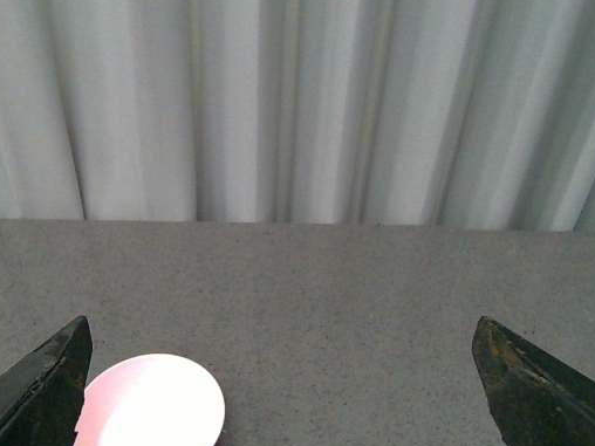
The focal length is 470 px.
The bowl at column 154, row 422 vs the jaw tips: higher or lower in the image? Lower
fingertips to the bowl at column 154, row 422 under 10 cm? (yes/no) No
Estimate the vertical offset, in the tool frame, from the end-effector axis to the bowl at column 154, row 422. Down by 29.2 cm
